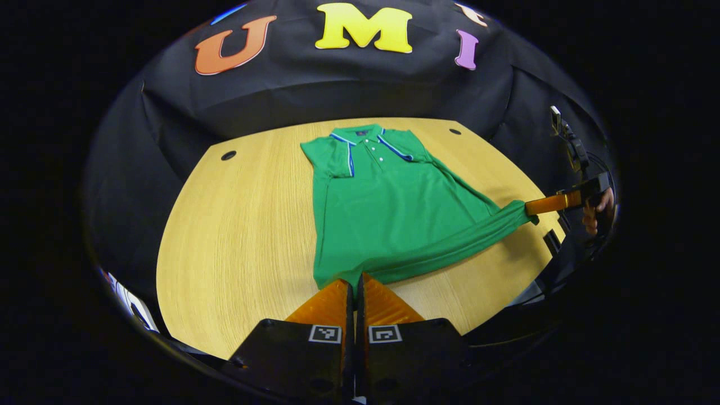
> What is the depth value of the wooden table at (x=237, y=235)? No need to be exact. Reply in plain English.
The camera is 25 centimetres from the wooden table at (x=237, y=235).
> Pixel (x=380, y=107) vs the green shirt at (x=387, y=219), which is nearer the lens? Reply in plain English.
The green shirt at (x=387, y=219) sits closer.
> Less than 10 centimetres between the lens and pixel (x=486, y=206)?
No
